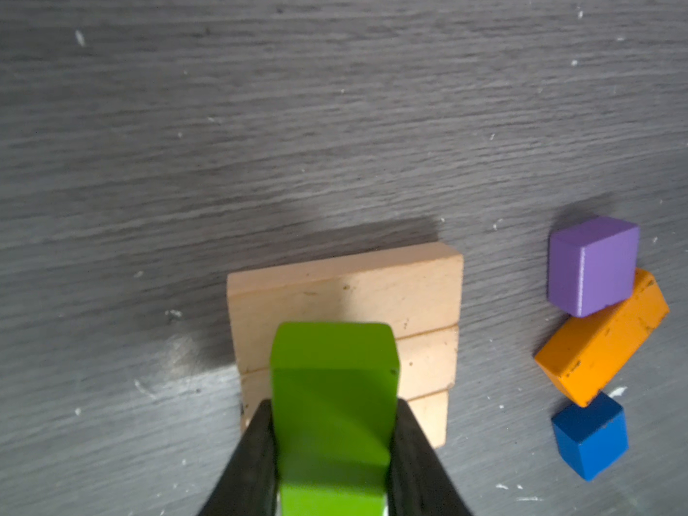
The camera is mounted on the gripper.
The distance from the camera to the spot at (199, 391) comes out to 10.9 centimeters.
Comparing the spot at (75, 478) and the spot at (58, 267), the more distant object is the spot at (75, 478).
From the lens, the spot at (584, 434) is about 16.7 centimeters away.
